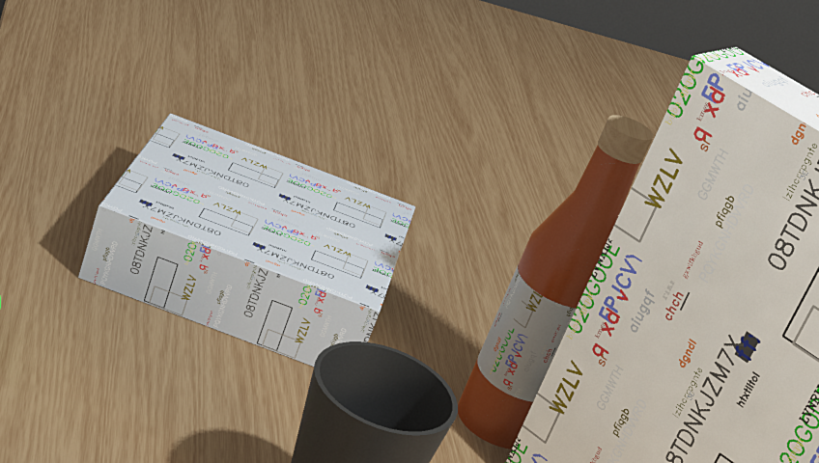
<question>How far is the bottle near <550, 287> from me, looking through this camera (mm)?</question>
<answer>1019mm.</answer>
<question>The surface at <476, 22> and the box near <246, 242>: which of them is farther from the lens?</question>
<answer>The surface at <476, 22>.</answer>
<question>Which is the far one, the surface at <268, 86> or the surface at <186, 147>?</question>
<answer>The surface at <268, 86>.</answer>
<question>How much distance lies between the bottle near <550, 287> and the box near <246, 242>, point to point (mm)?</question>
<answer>205mm.</answer>
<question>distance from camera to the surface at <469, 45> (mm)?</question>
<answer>1706mm.</answer>
